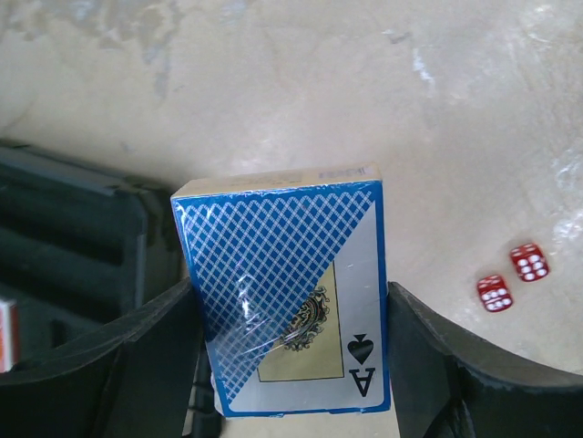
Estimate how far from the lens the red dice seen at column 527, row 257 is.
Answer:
22.9 cm.
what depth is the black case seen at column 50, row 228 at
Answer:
32.1 cm.
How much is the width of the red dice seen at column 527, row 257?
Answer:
1.7 cm.
